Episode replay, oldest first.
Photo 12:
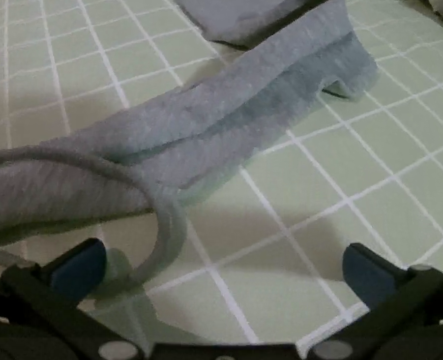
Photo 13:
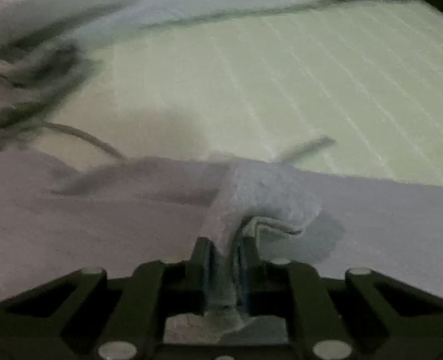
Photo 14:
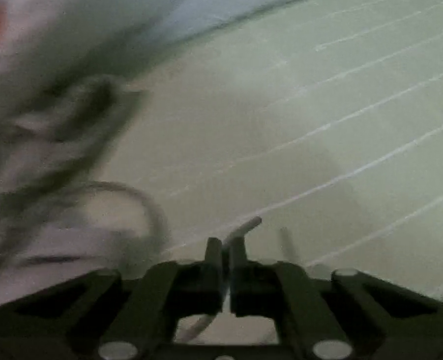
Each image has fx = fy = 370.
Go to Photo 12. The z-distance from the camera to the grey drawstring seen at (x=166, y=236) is 16.3 cm.
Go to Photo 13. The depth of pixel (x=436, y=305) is 6.6 cm.
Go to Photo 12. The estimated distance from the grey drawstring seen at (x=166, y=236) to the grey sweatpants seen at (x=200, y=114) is 7.3 cm.
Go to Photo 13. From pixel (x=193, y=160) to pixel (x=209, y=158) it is 1.7 cm.
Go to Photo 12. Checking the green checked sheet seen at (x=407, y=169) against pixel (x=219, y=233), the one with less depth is pixel (x=219, y=233).
